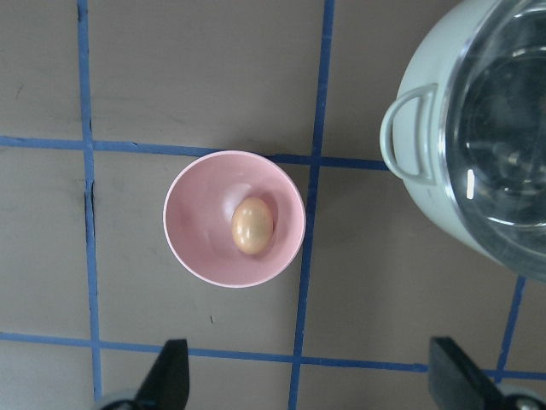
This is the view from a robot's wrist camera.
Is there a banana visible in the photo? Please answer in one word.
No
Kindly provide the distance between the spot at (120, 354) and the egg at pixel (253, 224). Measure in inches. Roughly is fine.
about 9 inches
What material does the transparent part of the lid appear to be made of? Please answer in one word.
Glass
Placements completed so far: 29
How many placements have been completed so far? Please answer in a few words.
29 placements
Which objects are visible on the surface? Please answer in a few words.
Pink bowl, egg, white pot with transparent lid
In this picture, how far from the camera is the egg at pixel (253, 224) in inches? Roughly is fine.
about 16 inches
